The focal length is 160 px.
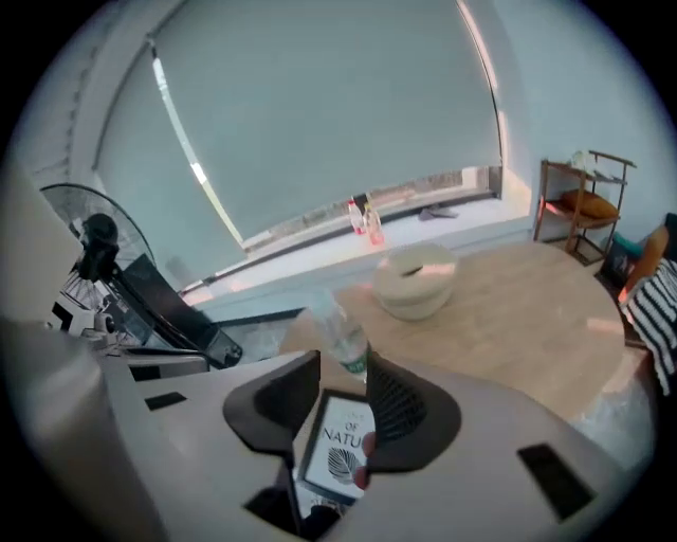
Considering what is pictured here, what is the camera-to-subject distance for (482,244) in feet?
2.445

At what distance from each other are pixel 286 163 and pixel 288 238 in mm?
675

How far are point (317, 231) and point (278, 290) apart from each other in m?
0.531

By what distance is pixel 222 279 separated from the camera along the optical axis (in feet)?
4.642

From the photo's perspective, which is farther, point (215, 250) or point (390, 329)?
point (215, 250)

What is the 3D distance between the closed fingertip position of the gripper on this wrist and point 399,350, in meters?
0.300

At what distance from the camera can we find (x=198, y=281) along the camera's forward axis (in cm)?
137.9

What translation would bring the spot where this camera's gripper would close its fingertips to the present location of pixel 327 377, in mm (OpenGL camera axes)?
(-26, -202, -241)

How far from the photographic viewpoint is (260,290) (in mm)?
1062

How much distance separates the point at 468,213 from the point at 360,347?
1.079 m

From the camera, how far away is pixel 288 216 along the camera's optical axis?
0.959m

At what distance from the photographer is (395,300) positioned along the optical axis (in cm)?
35.3

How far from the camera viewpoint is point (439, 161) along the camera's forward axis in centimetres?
71.0

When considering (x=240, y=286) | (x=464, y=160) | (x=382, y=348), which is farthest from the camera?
(x=240, y=286)

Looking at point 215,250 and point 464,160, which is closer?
point 464,160

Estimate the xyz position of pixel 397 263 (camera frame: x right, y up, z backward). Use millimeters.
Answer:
(154, 24, -426)

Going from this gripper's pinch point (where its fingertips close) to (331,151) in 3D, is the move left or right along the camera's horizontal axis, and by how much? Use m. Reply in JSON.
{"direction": "left", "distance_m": 0.043}

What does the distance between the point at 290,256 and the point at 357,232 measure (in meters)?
0.542

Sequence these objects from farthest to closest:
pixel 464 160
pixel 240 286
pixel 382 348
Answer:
pixel 240 286 > pixel 464 160 > pixel 382 348

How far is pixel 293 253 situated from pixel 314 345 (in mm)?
892

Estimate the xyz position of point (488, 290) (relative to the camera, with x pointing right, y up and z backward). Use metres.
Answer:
(0.407, -0.052, -0.351)

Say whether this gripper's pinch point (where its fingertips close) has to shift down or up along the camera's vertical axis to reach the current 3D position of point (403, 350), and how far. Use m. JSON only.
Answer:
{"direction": "down", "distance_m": 0.129}

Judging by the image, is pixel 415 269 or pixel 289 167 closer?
pixel 415 269

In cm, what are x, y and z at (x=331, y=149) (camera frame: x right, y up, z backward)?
(-4.9, 64.0, -72.3)

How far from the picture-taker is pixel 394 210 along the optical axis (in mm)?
1049

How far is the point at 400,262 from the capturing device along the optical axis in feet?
1.390

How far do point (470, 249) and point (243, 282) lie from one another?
5.174 ft
